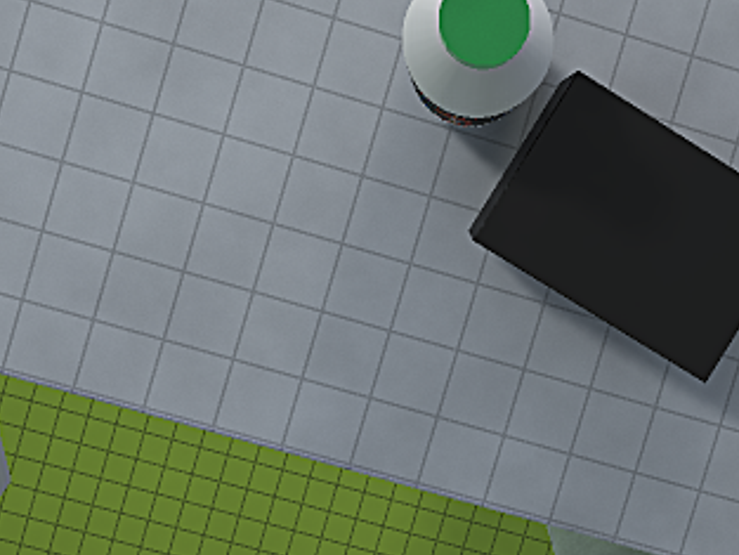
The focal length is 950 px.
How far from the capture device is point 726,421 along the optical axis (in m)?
0.480

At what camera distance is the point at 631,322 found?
1.358 ft

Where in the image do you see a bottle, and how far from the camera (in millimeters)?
(475, 38), 302 millimeters

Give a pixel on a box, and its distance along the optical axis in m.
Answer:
(636, 225), 0.409 m

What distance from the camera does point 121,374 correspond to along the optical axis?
49.9 cm

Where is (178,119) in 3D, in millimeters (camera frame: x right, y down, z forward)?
(-93, -79, 482)

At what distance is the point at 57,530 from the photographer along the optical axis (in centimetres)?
147.9

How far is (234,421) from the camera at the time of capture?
1.634 ft

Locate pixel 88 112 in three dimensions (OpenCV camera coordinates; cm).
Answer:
(-13.7, -8.2, 48.5)

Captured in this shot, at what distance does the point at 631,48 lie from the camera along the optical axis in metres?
0.461

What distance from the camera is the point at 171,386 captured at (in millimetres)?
498

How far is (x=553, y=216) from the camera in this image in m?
0.411
